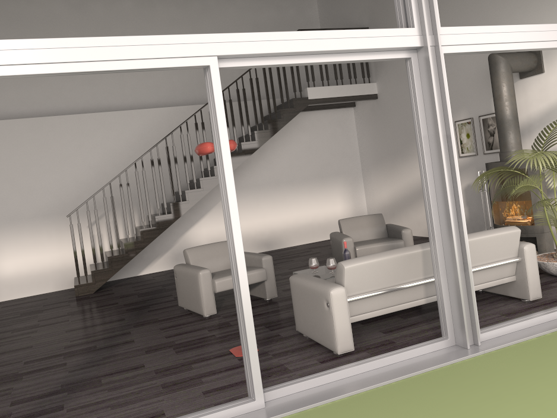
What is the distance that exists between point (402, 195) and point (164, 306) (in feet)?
17.1

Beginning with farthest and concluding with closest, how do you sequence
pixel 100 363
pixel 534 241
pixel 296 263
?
pixel 296 263
pixel 534 241
pixel 100 363

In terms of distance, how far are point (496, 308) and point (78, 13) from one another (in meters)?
9.23

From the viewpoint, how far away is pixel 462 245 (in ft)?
12.6

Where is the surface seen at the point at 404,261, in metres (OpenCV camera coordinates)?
(1.02, 0.42, 4.28)

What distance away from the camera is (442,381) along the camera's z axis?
3.41 meters

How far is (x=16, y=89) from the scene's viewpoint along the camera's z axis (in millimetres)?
9750

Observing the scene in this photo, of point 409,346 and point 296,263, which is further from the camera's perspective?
point 296,263

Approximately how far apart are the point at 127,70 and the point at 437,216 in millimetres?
2384

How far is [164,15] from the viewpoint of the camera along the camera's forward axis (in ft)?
35.1

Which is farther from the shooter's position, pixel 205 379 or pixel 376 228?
pixel 376 228

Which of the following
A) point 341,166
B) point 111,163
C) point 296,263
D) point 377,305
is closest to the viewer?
point 377,305

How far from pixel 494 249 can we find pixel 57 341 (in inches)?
179

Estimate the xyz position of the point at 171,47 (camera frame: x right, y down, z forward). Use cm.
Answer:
(-64, -96, 310)

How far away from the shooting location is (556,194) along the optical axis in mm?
6791

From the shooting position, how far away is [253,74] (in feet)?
37.5

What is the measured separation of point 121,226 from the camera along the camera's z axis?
950cm

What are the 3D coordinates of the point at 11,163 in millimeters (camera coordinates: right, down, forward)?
(-4500, -772, 8844)

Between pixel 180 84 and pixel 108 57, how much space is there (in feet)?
26.7

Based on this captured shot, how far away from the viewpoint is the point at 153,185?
9.69m

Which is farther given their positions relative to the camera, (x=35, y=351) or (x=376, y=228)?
(x=376, y=228)

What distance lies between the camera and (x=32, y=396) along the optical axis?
164 inches

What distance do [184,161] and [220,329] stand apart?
421 centimetres
